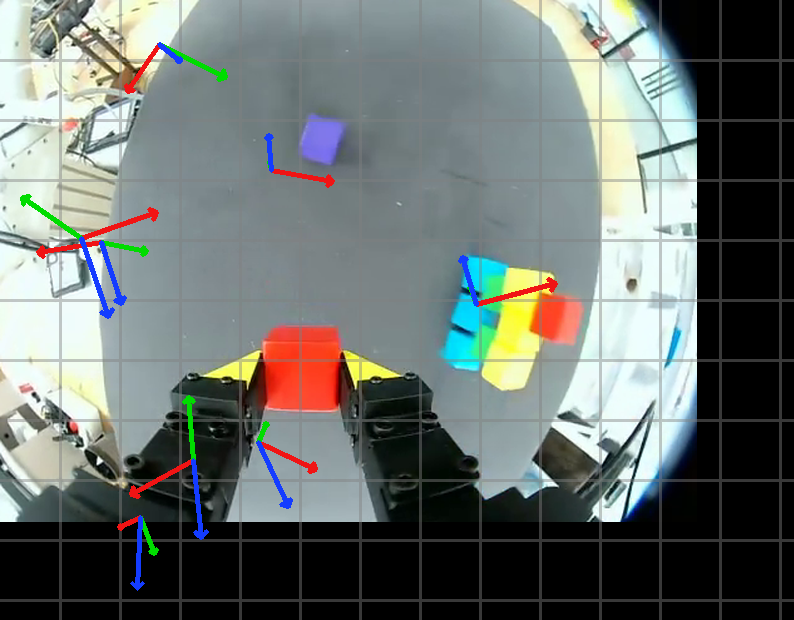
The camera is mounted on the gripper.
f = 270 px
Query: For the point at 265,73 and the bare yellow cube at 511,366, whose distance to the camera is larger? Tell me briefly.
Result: Looks like the point at 265,73.
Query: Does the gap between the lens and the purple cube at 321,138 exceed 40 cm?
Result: No.
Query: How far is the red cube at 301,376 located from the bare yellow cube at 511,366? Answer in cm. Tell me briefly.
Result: Approximately 15.8 cm.
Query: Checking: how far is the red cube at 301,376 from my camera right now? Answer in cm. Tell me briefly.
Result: Roughly 9.4 cm from the viewpoint.
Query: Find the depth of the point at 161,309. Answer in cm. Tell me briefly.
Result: Approximately 20.7 cm.
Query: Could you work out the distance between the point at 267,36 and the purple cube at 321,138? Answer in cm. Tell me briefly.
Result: My estimate is 17.1 cm.
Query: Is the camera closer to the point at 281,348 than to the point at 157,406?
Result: Yes.
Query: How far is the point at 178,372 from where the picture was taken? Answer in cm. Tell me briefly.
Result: I'd say 21.1 cm.
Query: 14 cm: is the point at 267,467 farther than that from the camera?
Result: Yes.
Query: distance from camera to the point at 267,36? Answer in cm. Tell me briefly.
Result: 20.9 cm.
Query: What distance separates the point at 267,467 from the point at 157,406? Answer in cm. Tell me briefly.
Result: Just about 14.6 cm.
